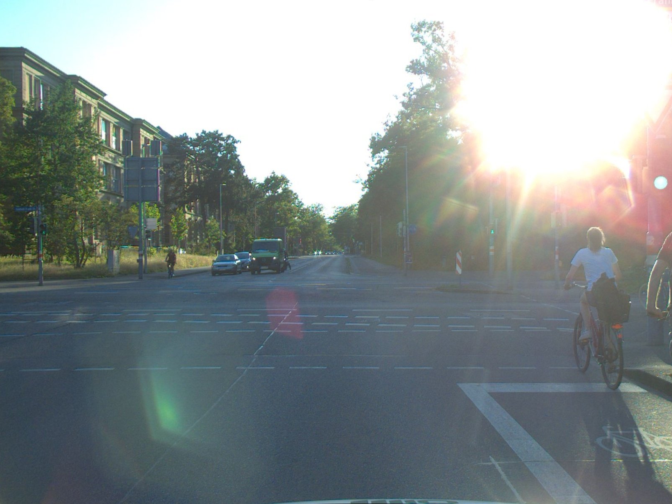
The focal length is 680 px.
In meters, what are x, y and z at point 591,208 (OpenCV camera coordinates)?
(16.27, -2.62, 42.33)

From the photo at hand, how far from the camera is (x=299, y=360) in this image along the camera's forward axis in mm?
9487

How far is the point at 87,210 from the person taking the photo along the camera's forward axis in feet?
136

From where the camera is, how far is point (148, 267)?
51.1 m

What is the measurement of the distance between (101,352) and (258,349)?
2378 mm

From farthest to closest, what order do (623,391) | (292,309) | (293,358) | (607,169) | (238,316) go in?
(607,169) → (292,309) → (238,316) → (293,358) → (623,391)

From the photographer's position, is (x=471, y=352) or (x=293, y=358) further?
(x=471, y=352)

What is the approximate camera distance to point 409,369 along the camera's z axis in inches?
345

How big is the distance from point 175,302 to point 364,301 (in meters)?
5.66

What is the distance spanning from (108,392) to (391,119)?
4978 cm

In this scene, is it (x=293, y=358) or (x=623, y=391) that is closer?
(x=623, y=391)

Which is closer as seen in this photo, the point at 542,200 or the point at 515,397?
the point at 515,397

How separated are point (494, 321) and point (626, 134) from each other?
46968mm

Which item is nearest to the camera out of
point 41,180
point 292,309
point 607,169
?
point 292,309

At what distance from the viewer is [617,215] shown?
40.8 meters

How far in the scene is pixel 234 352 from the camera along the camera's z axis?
10368mm

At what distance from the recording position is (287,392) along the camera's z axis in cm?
755

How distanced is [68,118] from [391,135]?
922 inches

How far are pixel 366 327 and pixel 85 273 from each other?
3166 cm

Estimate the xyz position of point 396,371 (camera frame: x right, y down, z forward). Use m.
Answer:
(0.78, 1.46, 8.66)

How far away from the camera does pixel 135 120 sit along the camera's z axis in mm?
80421

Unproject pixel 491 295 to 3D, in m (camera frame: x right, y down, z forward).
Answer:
(5.07, 1.34, 21.91)

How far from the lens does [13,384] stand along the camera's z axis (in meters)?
8.15
